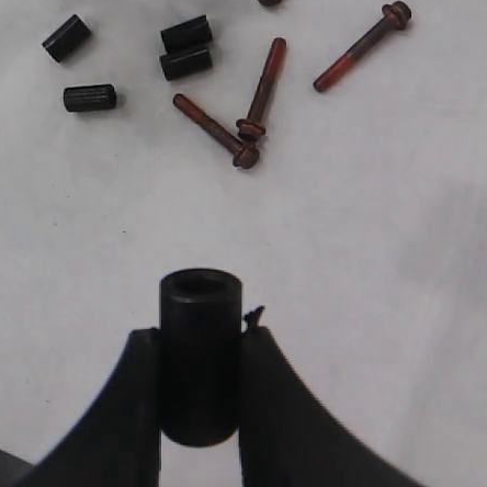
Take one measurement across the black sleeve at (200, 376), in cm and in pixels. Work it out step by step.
True span ≈ 3.5 cm
Opposite edges: (200, 269), (200, 446)
Apparent span = 446 − 269 = 177 px
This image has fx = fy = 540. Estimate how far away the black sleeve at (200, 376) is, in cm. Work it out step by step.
Depth = focal length × true span / apparent span = 540 × 3.5 / 177 = 10.7 cm
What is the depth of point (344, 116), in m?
0.36
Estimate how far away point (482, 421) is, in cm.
31.1
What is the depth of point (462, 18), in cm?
36.4
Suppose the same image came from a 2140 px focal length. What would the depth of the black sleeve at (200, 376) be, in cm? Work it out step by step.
Depth = focal length × true span / apparent span = 2140 × 3.5 / 177 = 42.3 cm
